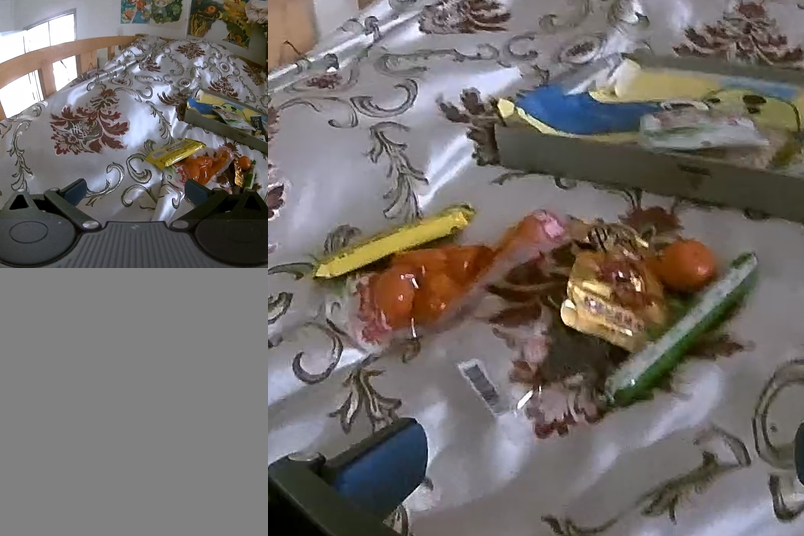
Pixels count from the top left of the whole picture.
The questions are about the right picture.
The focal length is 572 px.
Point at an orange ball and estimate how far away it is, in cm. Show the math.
Pixel: (685, 264)
Edges: (662, 282), (710, 249)
Apparent span = √((710 - 662)² + (282 - 249)²) = 58 px
Physical span ≈ 3.5 cm
Distance = focal length · physical span / apparent span = 572 · 3.5 / 58 = 34.5 cm
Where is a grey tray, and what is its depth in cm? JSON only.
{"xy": [719, 180], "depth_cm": 38.3}
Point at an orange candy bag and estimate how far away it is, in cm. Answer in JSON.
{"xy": [434, 287], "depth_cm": 29.1}
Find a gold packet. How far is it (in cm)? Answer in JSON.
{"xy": [613, 290], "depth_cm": 31.2}
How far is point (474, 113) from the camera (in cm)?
52.5
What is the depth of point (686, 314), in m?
0.305
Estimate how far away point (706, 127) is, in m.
0.426
